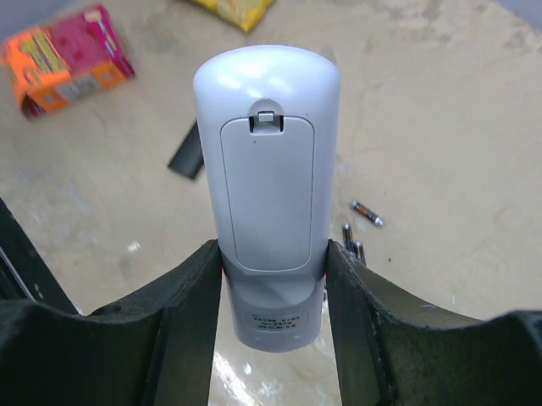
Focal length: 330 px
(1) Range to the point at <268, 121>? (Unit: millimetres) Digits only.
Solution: 97
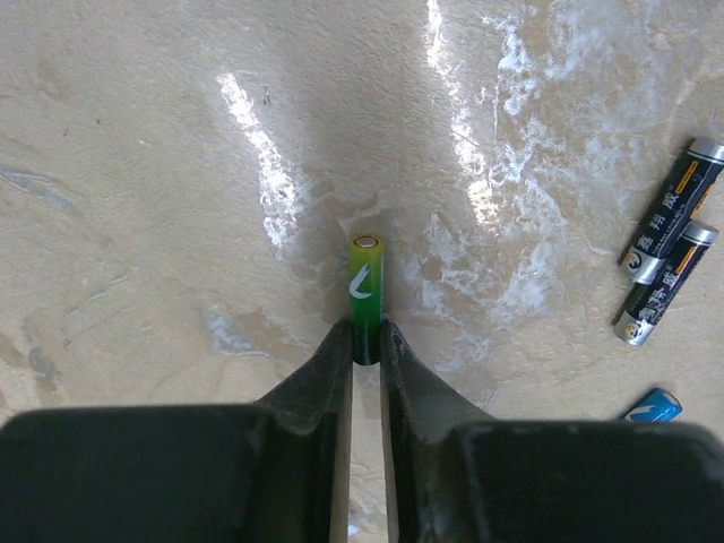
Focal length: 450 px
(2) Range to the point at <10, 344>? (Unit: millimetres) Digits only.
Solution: 152
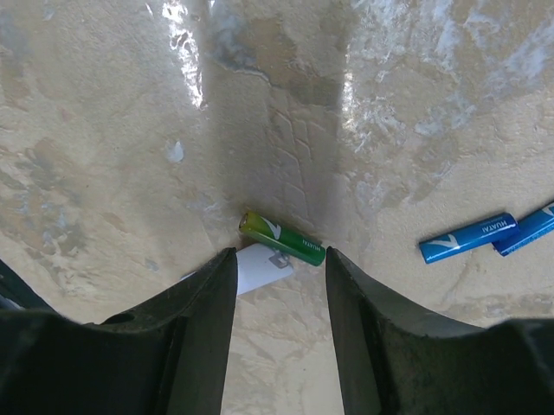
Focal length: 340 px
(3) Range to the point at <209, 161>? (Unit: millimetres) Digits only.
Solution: 136
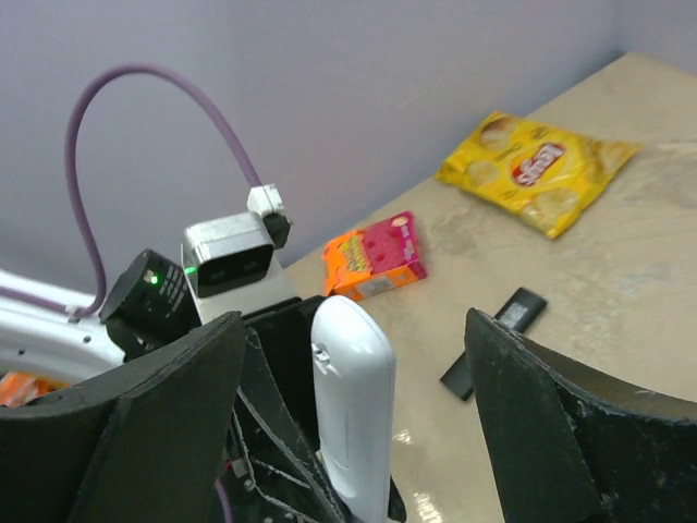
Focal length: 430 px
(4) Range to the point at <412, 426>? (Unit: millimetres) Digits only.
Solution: 494
